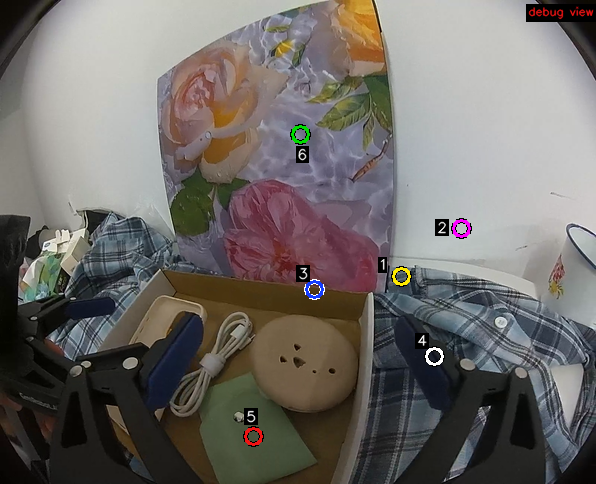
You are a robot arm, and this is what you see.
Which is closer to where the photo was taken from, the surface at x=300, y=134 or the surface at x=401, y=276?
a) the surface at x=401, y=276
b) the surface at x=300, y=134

b

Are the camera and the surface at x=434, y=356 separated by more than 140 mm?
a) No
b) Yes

a

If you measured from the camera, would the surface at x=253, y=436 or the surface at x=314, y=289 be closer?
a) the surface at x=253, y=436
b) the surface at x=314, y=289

a

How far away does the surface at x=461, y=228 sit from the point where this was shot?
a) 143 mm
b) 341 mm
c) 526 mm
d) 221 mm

d

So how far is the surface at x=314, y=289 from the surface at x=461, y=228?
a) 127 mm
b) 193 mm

b

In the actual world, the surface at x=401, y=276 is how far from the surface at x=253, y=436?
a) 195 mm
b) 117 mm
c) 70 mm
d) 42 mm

a

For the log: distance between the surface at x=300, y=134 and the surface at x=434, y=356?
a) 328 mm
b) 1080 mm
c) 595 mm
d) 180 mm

d

